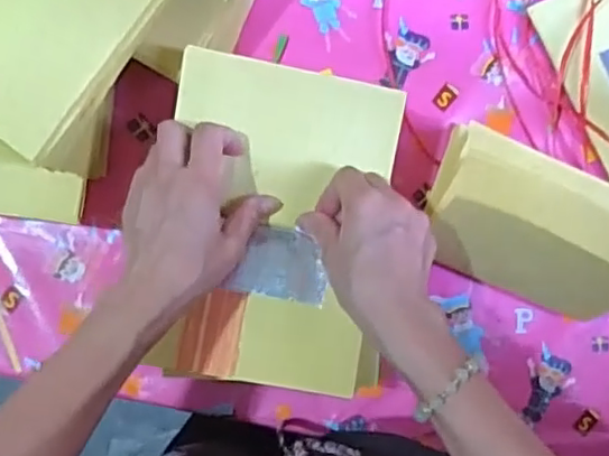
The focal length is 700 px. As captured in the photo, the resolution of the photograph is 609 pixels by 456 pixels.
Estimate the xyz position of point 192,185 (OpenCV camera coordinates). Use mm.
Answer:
(-74, -28, 472)

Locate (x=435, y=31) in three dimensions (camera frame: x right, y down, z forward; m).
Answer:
(0.117, -0.174, 0.618)

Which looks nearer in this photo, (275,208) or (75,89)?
(75,89)

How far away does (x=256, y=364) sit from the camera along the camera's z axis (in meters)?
0.502

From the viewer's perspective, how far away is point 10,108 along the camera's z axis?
0.463 m

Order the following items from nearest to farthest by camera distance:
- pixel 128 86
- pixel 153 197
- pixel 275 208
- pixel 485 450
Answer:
1. pixel 485 450
2. pixel 153 197
3. pixel 275 208
4. pixel 128 86

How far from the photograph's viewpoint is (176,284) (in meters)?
0.444

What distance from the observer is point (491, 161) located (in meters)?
0.522

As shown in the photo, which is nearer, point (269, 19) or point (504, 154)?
point (504, 154)

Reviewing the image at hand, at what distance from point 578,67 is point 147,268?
0.412 metres

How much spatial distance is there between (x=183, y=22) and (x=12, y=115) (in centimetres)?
15.4

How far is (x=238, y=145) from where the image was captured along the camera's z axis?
51.4 cm

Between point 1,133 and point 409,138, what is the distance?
1.058 feet

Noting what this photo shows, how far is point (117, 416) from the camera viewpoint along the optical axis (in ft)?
4.474

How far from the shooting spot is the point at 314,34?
2.021 ft

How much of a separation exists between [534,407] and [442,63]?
314 mm

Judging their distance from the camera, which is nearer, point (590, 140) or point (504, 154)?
point (504, 154)

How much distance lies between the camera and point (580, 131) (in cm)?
61.4

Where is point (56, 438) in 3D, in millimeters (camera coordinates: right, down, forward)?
(-131, 112, 383)

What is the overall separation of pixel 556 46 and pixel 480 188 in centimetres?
18.0

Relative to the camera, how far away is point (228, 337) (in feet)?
1.665

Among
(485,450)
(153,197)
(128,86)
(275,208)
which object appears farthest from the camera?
(128,86)

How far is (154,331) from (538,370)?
0.348 metres
